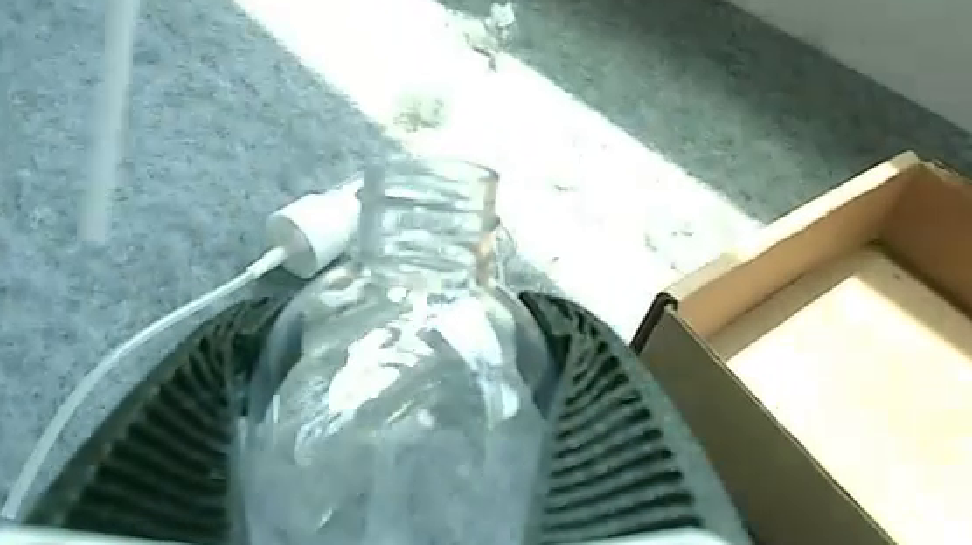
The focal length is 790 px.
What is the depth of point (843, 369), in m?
0.263
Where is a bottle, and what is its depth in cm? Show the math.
Pixel: (395, 427)
Endpoints: (256, 366), (549, 366)
Size in the image = 549 - 256 = 293 px
Physical size: about 3.9 cm
Distance = focal length * physical size / size in the image = 790 * 3.9 / 293 = 10.5 cm
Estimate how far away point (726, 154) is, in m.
0.348
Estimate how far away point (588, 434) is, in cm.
9.2
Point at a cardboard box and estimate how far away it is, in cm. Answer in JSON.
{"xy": [810, 353], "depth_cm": 26.5}
